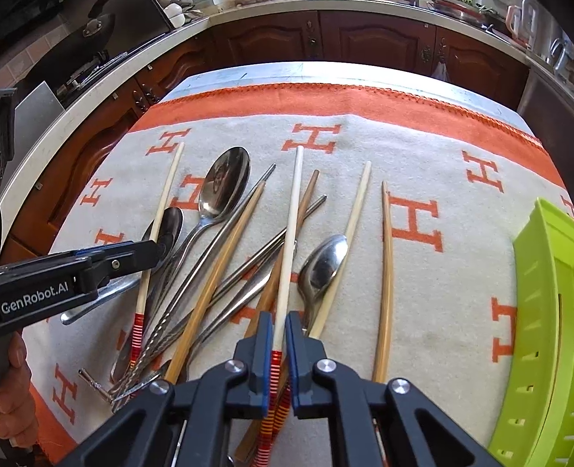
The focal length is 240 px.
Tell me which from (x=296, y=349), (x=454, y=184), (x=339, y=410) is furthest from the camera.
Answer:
(x=454, y=184)

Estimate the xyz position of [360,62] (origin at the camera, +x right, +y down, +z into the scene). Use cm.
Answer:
(24.4, -56.6, 62.3)

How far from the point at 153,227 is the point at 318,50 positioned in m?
0.772

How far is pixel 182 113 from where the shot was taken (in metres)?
0.294

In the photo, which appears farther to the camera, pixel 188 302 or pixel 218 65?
pixel 218 65

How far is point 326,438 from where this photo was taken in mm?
94

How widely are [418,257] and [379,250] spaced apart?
27mm

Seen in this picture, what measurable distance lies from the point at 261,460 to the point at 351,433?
84 mm

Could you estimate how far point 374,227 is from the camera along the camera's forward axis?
0.158 meters

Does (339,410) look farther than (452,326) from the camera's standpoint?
No

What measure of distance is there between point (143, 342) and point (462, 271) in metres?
0.223

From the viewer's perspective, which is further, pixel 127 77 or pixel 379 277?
pixel 127 77

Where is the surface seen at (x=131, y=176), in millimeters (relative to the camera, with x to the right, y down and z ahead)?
(-179, -71, 235)

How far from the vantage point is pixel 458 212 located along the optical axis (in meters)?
0.155

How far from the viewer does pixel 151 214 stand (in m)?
0.195

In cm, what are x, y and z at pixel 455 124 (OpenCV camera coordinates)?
(19.8, -13.3, 21.4)

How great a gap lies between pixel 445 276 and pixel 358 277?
0.061 m

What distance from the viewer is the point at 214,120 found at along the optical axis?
261 millimetres

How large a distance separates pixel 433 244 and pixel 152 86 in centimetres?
63.0

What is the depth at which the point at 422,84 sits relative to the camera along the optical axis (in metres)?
0.279

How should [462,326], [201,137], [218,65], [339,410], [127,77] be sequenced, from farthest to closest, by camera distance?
[218,65]
[127,77]
[201,137]
[462,326]
[339,410]

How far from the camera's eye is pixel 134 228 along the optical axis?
7.51 inches

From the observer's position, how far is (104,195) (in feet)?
0.752
